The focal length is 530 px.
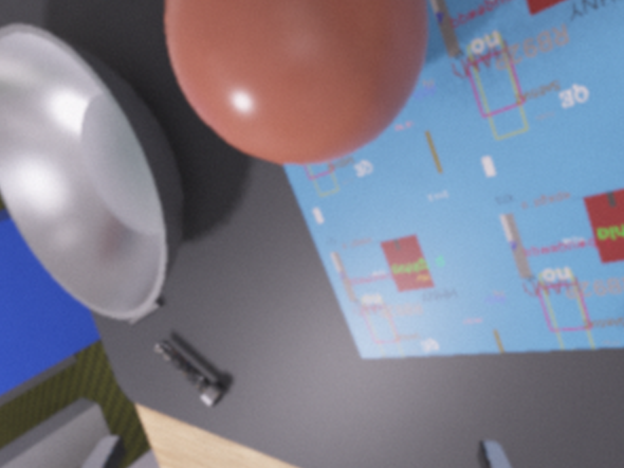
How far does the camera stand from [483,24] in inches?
4.85

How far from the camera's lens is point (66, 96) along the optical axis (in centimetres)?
24.8

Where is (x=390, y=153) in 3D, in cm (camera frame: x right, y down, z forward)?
(2.2, -2.2, 15.0)

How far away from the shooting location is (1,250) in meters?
1.55

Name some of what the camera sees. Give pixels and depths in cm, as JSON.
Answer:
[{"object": "bolt", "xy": [193, 373], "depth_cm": 27.7}, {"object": "bowl", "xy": [81, 168], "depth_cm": 27.1}, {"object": "book", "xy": [572, 43], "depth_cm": 11.3}, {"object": "ball", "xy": [297, 22], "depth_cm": 9.3}]

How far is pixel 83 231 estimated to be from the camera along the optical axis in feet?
0.90

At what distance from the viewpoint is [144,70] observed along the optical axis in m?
0.22

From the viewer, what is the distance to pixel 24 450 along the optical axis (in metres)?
2.32

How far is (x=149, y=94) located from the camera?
228mm

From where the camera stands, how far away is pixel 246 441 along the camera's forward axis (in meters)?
0.28
